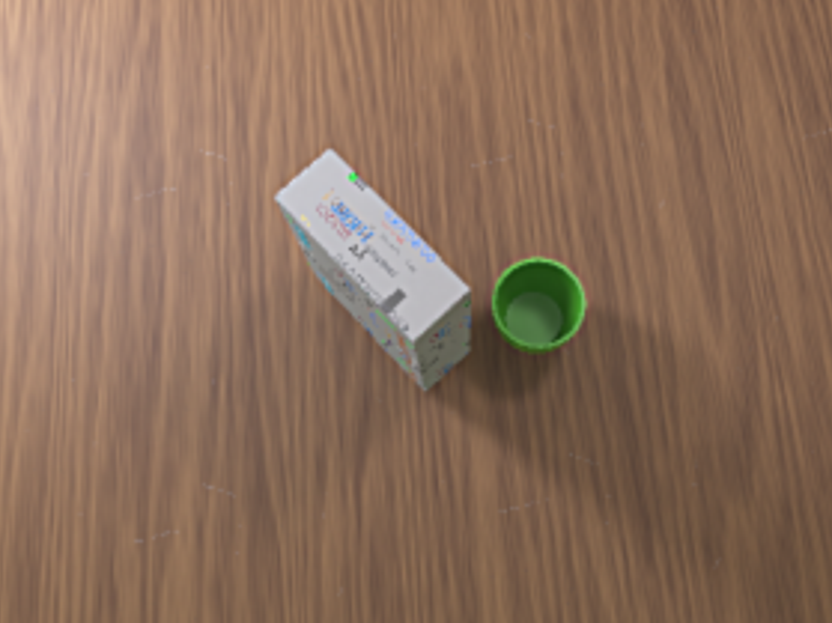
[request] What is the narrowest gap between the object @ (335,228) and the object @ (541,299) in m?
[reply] 0.021
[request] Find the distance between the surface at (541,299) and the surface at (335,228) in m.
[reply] 0.222
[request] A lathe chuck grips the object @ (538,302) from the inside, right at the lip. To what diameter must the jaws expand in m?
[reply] 0.062
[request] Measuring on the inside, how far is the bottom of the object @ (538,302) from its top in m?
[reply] 0.050
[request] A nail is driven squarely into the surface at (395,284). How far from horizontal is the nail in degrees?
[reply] 90
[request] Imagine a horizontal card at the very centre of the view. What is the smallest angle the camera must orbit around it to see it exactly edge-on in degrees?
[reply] 76
